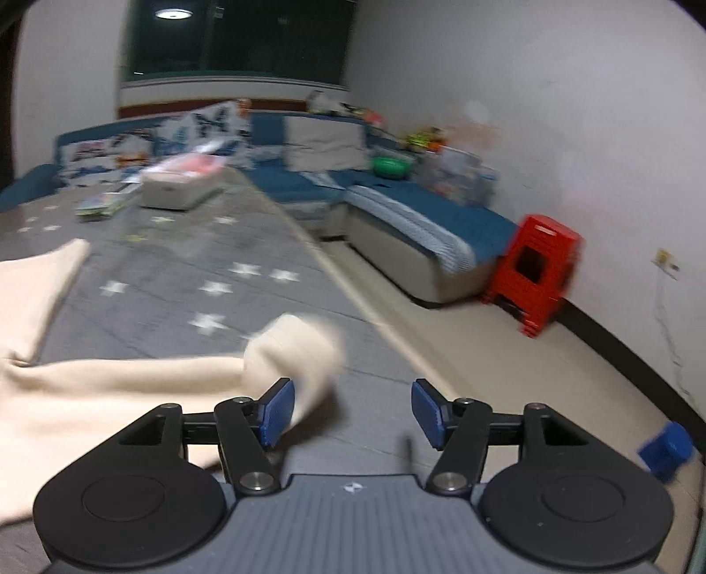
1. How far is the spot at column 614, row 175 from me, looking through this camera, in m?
Roughly 1.151 metres
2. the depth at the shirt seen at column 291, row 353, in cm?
Roughly 15.8 centimetres
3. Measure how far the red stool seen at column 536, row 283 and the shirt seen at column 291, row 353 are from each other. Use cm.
Roughly 155.0 centimetres
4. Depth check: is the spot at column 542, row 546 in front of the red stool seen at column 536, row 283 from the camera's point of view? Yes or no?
Yes
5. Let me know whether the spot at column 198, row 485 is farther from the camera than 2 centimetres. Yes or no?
Yes
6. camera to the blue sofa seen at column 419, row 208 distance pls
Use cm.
Roughly 156.3 centimetres
